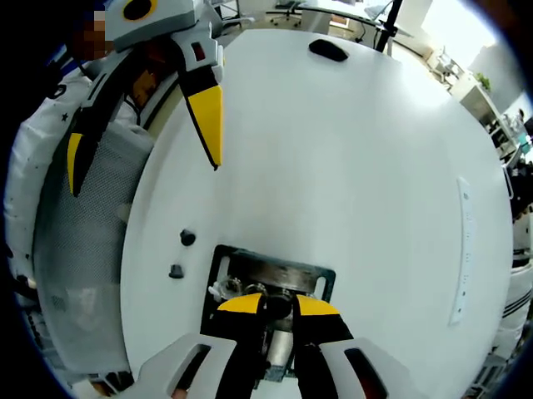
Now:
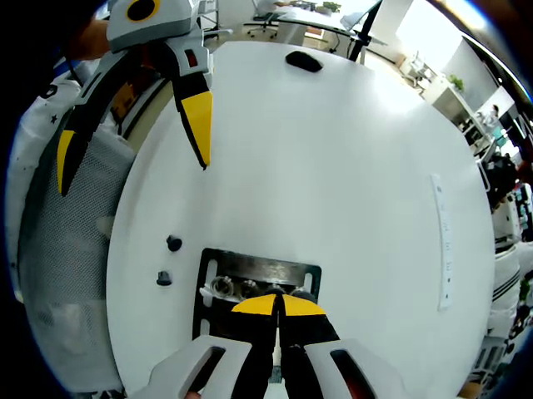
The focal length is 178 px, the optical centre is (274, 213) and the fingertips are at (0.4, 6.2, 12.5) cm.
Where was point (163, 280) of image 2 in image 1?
[175, 274]
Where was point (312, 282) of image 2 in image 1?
[325, 286]
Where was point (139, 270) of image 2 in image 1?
[153, 262]
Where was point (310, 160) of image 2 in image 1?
[332, 156]
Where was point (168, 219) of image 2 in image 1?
[182, 214]
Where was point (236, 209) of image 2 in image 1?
[251, 206]
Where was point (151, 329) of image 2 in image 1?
[162, 318]
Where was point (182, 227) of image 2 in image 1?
[196, 222]
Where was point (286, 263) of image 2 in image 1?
[299, 266]
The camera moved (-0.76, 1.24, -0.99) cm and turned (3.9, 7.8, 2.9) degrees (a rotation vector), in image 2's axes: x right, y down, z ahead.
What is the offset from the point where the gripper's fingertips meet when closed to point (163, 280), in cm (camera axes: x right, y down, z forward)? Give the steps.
Match in image 1: (175, 274)
Lens distortion: too large to triangulate
Depth by eye ≈ 16.2 cm
Right of the camera ≈ -12.7 cm
Down from the camera ≈ 7.7 cm
From the fingertips = (right, down, depth) − fingertips = (-12.7, 7.7, 16.2) − (0.4, 6.2, 12.5) = (-13.1, 1.5, 3.7) cm
Is that point where the fingertips would close? no
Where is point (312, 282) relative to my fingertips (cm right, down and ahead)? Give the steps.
Match in image 1: (325, 286)
Lens distortion: too large to triangulate
Depth by eye ≈ 18.9 cm
Right of the camera ≈ 4.3 cm
Down from the camera ≈ 7.9 cm
From the fingertips = (right, down, depth) − fingertips = (4.3, 7.9, 18.9) − (0.4, 6.2, 12.5) = (3.9, 1.7, 6.4) cm
Is that point where the fingertips would close? no
